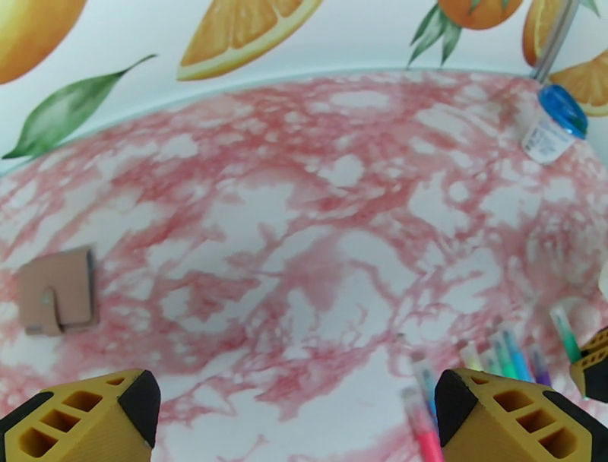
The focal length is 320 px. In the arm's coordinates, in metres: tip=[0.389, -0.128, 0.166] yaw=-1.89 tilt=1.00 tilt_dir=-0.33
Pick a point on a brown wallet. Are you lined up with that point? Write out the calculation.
Brown wallet: pixel (55, 284)
Going straight down, the gripper lands at: (294, 400)
Gap right in the picture ≈ -0.232 m
Gap up in the picture ≈ 0.075 m
Picture right, in the arm's axes = (cos(yaw), sin(yaw)) = (cos(-1.89), sin(-1.89)) = (-0.314, -0.949)
Picture up, in the arm's axes = (-sin(yaw), cos(yaw)) = (0.949, -0.314)
Move = gap right * picture right + gap up * picture up = -0.232 * (-0.314, -0.949) + 0.075 * (0.949, -0.314) = (0.144, 0.197) m
Goal = tip + move = (0.389, -0.128) + (0.144, 0.197) = (0.533, 0.069) m
Length of the move = sqrt(0.144^2 + 0.197^2) = 0.244 m
Lined up (within 0.02 m)? 0.244 >= 0.02, so no
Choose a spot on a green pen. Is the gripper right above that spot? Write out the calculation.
Green pen: pixel (558, 314)
Going straight down, the gripper lands at: (294, 400)
Gap right in the picture ≈ 0.301 m
Gap up in the picture ≈ 0.050 m
Picture right, in the arm's axes = (cos(yaw), sin(yaw)) = (cos(-1.89), sin(-1.89)) = (-0.314, -0.949)
Picture up, in the arm's axes = (-sin(yaw), cos(yaw)) = (0.949, -0.314)
Move = gap right * picture right + gap up * picture up = 0.301 * (-0.314, -0.949) + 0.050 * (0.949, -0.314) = (-0.047, -0.301) m
Goal = tip + move = (0.389, -0.128) + (-0.047, -0.301) = (0.342, -0.429) m
Length of the move = sqrt((-0.047)^2 + (-0.301)^2) = 0.305 m
Lined up (within 0.02 m)? 0.305 >= 0.02, so no
